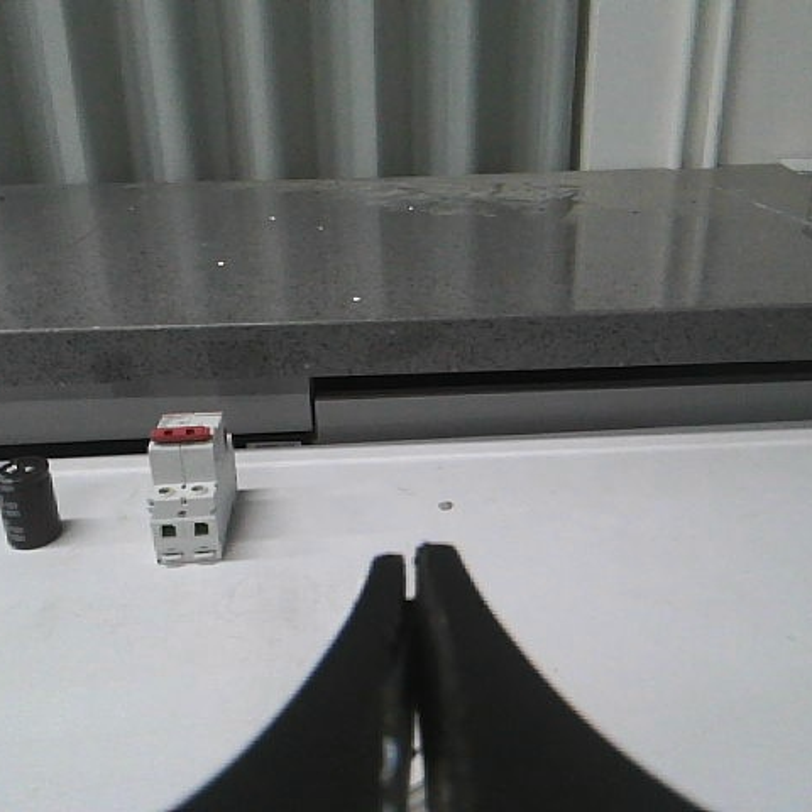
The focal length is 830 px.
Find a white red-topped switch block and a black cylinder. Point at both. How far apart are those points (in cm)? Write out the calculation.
White red-topped switch block: at (192, 455), depth ~ 45.2 cm
Black cylinder: at (26, 499), depth ~ 46.6 cm
Difference in the image plane ~ 9.8 cm
Depth difference = 46.6 - 45.2 = 1.4 cm
Straight-line distance = sqrt(difference in the image plane**2 + depth difference**2) = sqrt(9.8**2 + 1.4**2) = 9.9 cm
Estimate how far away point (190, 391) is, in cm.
56.8
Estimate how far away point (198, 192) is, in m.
1.008
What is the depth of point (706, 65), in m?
1.056
